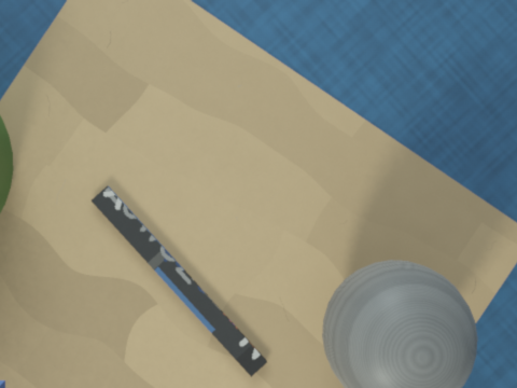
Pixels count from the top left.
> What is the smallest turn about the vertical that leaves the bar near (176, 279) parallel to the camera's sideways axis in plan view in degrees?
approx. 48°
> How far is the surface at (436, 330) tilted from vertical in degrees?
approx. 67°
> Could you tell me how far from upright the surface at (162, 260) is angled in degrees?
approx. 90°
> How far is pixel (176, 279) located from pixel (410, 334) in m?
approx. 0.116 metres
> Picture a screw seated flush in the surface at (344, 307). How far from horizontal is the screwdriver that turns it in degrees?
approx. 21°
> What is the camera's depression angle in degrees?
approx. 86°
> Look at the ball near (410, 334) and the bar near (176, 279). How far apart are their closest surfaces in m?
approx. 0.034 metres
